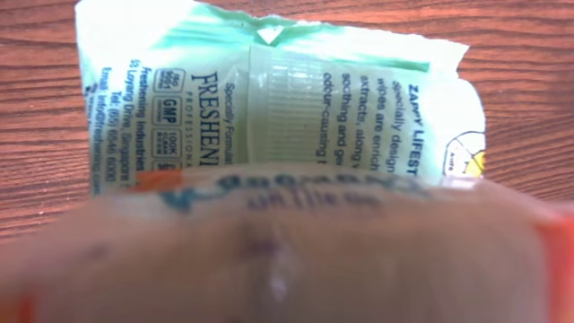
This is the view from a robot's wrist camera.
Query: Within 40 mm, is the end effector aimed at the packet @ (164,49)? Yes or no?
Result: no
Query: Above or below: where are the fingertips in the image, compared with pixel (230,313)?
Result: above
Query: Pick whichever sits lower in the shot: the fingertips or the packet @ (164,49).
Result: the fingertips
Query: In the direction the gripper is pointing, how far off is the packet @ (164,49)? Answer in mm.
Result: 44
